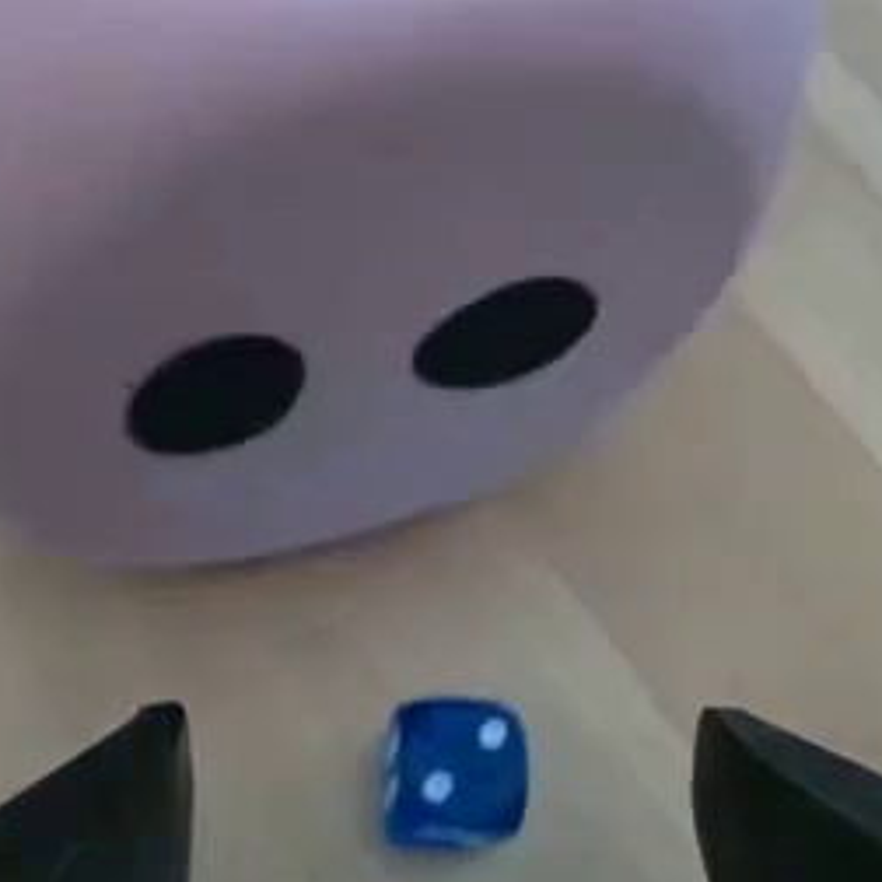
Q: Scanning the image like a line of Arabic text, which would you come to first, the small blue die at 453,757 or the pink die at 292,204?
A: the small blue die
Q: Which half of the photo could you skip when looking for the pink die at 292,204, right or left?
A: right
